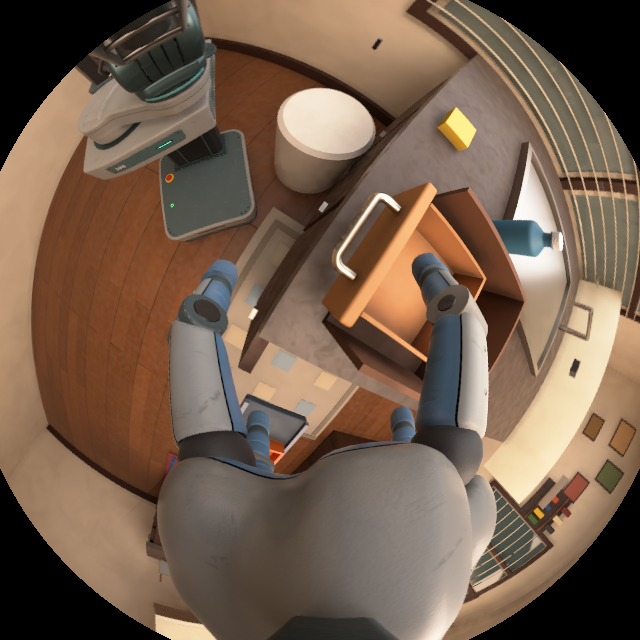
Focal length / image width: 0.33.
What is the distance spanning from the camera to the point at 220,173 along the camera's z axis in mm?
736

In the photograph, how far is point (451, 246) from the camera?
235mm

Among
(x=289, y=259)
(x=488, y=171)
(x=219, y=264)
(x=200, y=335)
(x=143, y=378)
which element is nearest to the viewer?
(x=200, y=335)

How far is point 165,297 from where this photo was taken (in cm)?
105.5

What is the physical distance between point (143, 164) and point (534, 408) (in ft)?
6.554

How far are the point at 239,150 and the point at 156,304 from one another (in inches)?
39.47

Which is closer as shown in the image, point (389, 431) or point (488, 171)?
point (488, 171)

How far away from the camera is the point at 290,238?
1.115 m

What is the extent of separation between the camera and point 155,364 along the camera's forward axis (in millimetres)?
1147

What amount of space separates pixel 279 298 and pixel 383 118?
155.7 cm

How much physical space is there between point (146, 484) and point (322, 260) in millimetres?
3304

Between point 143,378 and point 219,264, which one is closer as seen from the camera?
point 219,264

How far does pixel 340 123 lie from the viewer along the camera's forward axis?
0.566 meters

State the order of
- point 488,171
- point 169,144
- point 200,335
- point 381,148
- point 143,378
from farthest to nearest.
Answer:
point 143,378 > point 381,148 > point 488,171 > point 169,144 > point 200,335

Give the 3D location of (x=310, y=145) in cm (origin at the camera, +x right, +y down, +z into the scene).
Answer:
(-3.4, -62.4, 58.0)

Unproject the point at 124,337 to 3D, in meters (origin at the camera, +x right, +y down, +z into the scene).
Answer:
(-1.366, 0.122, 1.037)

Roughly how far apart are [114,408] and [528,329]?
2.699 m

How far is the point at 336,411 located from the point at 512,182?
66.41 inches

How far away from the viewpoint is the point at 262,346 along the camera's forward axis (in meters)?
0.448

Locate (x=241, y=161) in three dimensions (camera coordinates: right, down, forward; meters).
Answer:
(-0.360, -0.728, 0.739)

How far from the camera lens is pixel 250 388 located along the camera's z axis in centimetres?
132.7

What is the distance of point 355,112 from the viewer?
55.6cm

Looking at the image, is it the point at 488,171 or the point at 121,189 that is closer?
the point at 488,171
